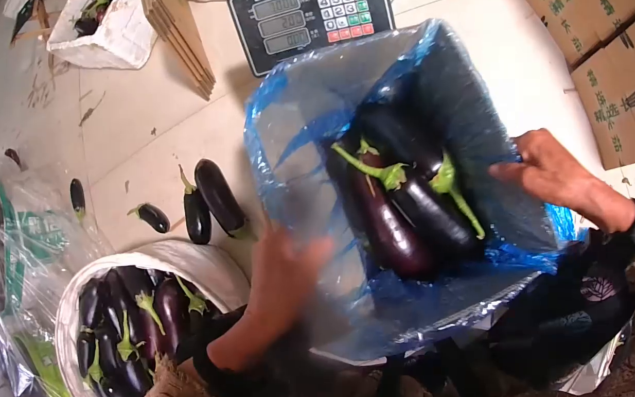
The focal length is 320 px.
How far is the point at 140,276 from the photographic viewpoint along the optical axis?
25.52 inches

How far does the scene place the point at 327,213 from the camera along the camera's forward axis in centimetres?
35.6

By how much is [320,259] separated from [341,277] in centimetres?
3.7

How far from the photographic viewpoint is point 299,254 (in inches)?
12.07

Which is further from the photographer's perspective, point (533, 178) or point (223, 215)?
point (223, 215)

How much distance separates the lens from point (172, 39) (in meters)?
0.565

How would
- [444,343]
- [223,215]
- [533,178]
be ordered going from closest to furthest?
1. [533,178]
2. [444,343]
3. [223,215]

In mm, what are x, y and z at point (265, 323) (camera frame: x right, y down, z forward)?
(-47, 115, 272)

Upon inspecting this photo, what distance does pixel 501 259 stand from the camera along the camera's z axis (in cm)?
32.0

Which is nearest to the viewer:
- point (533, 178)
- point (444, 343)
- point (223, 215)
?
point (533, 178)

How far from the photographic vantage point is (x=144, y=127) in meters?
0.898

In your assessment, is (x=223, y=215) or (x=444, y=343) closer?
(x=444, y=343)

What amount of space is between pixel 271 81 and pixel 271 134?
63 mm

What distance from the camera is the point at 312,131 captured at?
15.65 inches

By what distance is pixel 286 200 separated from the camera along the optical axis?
12.36 inches

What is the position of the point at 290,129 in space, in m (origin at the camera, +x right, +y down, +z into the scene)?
(-0.031, -0.080, 0.361)

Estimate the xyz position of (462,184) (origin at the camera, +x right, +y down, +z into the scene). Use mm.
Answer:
(188, -17, 381)

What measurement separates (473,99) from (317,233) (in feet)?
0.738

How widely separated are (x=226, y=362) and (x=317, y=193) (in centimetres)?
20.4

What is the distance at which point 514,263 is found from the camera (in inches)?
11.75

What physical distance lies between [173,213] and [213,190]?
176mm

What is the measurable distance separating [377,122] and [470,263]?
0.783 ft
